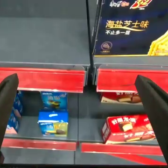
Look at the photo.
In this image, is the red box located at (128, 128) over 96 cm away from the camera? no
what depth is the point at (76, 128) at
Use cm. ~59.8 cm
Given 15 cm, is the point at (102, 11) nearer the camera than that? no
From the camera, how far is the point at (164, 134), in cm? ~9.4 cm
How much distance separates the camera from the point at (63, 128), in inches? ~20.0 in
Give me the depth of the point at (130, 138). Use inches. ~21.4 in
